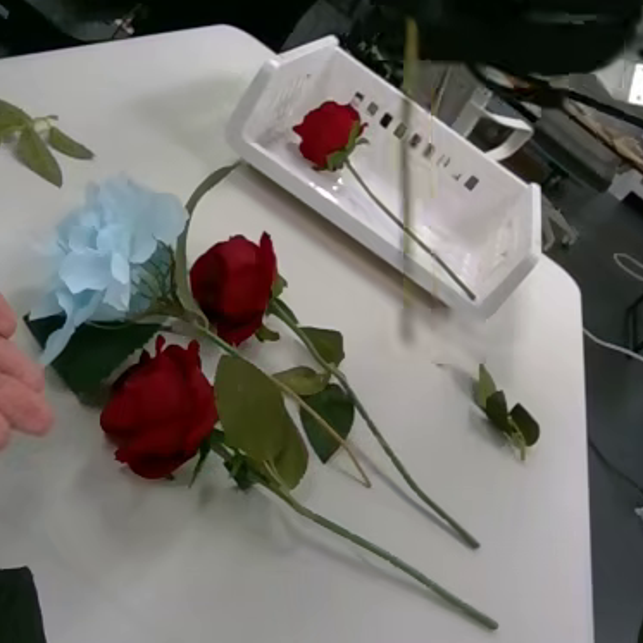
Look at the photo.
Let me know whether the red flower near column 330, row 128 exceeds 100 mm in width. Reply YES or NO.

NO

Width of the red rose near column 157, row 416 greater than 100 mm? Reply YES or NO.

NO

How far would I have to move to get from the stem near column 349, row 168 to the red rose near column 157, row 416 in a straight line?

roughly 583 mm

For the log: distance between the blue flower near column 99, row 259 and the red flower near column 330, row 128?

roughly 491 mm

